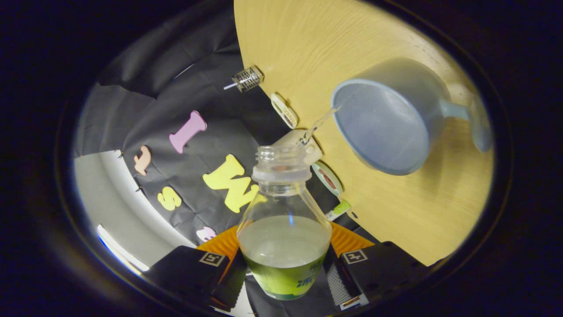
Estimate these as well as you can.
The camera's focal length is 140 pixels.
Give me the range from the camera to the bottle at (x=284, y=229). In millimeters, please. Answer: 76 mm
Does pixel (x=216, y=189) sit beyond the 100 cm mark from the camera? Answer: no
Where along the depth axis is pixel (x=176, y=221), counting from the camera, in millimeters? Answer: 757 mm
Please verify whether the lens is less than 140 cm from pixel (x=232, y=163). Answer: yes
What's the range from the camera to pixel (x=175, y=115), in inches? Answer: 25 in
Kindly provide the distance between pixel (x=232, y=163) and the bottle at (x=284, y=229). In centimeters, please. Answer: 73 cm
